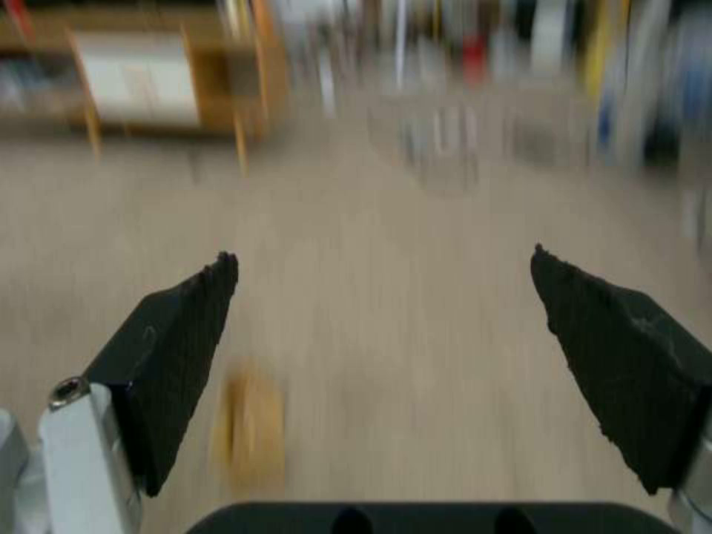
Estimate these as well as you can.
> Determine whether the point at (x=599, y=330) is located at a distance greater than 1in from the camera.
yes
